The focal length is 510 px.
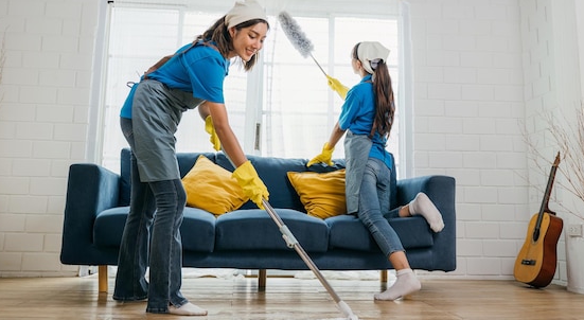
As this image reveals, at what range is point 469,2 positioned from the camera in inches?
157

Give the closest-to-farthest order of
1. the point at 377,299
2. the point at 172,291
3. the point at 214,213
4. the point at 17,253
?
1. the point at 172,291
2. the point at 377,299
3. the point at 214,213
4. the point at 17,253

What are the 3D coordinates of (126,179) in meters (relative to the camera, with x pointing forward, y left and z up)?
(3.04, 0.98, -0.12)

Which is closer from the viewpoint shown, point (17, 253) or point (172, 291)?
point (172, 291)

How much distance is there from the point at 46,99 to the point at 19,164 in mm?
491

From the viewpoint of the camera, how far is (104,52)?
3.80 meters

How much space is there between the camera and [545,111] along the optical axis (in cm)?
364

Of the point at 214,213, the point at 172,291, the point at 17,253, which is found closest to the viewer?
the point at 172,291

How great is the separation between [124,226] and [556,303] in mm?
2116

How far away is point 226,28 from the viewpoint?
1.99m

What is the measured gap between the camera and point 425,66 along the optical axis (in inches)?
154

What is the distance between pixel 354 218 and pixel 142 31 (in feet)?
7.19

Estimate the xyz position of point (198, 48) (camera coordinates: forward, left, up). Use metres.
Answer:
(1.92, 0.35, 0.42)

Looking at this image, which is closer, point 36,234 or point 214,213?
point 214,213

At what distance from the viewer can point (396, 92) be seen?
155 inches

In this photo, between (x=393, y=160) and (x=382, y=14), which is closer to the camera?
(x=393, y=160)

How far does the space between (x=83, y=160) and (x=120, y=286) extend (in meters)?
1.62

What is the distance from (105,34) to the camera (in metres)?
3.82

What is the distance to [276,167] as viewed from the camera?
3248 mm

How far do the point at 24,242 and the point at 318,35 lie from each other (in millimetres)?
2558

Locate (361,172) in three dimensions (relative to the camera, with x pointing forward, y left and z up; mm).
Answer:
(2744, -377, -66)

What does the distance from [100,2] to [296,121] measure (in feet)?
5.54

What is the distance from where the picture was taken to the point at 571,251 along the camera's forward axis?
3.05 meters
